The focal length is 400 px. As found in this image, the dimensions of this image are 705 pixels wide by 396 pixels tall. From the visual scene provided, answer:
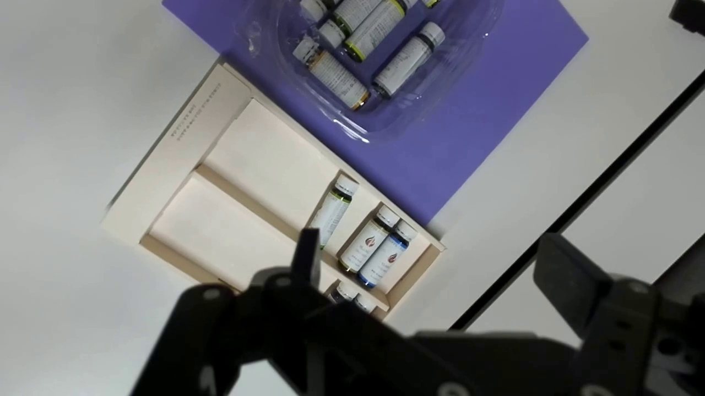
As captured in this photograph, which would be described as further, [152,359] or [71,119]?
[71,119]

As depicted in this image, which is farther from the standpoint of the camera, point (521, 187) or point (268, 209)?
point (521, 187)

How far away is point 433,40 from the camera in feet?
1.220

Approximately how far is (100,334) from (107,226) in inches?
5.01

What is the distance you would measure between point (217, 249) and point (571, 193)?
0.395 metres

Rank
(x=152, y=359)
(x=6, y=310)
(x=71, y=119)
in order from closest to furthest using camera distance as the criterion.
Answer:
1. (x=152, y=359)
2. (x=71, y=119)
3. (x=6, y=310)

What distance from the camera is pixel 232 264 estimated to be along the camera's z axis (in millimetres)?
414

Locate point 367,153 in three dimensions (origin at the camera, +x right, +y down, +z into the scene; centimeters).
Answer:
(1.2, -4.8, 40.8)

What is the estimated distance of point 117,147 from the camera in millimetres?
370

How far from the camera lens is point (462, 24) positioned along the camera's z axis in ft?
1.257

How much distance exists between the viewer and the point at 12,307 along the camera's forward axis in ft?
1.283

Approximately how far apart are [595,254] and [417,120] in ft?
0.932

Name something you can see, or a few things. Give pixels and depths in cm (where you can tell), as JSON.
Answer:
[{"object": "clear plastic container", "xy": [432, 101]}, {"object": "light-tan wooden tray", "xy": [176, 143], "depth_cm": 35.2}, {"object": "purple mat", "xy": [468, 148], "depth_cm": 42.6}]

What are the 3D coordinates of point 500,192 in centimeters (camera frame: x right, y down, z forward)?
(16.1, -0.8, 44.6)

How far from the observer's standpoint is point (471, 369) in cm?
8.5

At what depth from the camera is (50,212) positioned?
0.375 m

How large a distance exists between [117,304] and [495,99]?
438mm

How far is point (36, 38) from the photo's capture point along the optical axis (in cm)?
33.8
